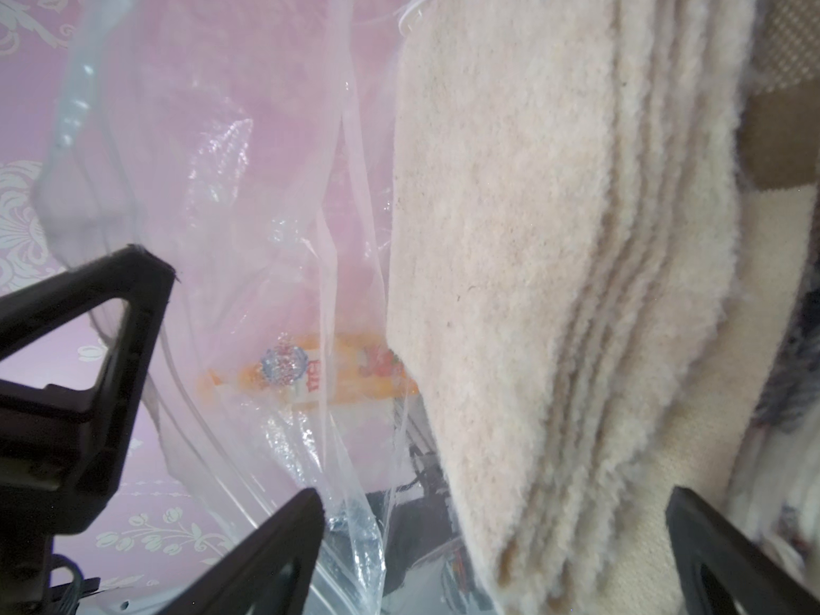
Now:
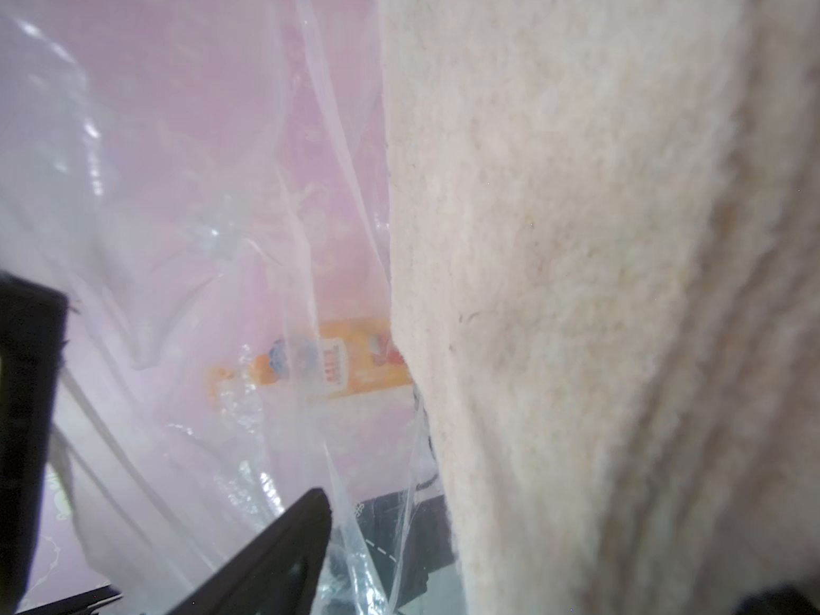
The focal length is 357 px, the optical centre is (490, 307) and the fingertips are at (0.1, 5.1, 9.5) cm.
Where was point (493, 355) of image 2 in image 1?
[483, 314]
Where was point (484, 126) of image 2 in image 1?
[482, 169]
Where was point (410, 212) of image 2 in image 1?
[416, 229]
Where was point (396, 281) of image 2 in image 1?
[395, 290]
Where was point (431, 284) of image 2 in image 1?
[434, 285]
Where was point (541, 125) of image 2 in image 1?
[518, 171]
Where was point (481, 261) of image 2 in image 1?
[476, 256]
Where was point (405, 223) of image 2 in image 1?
[410, 238]
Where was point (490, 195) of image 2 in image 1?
[485, 213]
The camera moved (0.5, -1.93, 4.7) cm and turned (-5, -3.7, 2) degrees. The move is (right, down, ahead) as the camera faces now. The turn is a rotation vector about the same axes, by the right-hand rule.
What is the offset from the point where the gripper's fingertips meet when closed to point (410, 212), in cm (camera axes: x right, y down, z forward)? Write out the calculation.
Match in image 1: (416, 229)
Lens distortion: small
With the camera's turn undone = (416, 229) rotated by (5, 3.7, -2) degrees = (435, 199)
Shift in x = 435 − 410 = 25 px
Pixels from centre = 435 − 490 = -55 px
Depth = (focal length × move right − pixels from centre × move ahead) / shift = (357 × 0.5 − (-55) × 4.7) / 25 = (178.5 − (-258.5)) / 25 = 437 / 25 = 17.5 cm
Right of the camera ≈ -3.9 cm
Down from the camera ≈ -4.3 cm
Offset = (right, down, depth) − fingertips = (-3.9, -4.3, 17.5) − (0.1, 5.1, 9.5) = (-4.0, -9.4, 8.0) cm
Between the fingers? no
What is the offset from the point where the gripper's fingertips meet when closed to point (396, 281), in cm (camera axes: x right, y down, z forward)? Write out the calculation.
Match in image 1: (395, 290)
Lens distortion: small
With the camera's turn undone = (395, 290) rotated by (5, 3.7, -2) degrees = (418, 262)
Shift in x = 418 − 396 = 22 px
Pixels from centre = 418 − 490 = -72 px
Depth = (focal length × move right − pixels from centre × move ahead) / shift = (357 × 0.5 − (-72) × 4.7) / 22 = (178.5 − (-338.4)) / 22 = 516.9 / 22 = 23.5 cm
Right of the camera = (x − centre x) × depth / focal length = (396 − 490) × 23.5 / 357 = -6.2 cm
Down from the camera = (y − centre y) × depth / focal length = (281 − 307) × 23.5 / 357 = -1.7 cm
Offset = (right, down, depth) − fingertips = (-6.2, -1.7, 23.5) − (0.1, 5.1, 9.5) = (-6.3, -6.8, 14.0) cm
Between the fingers? no
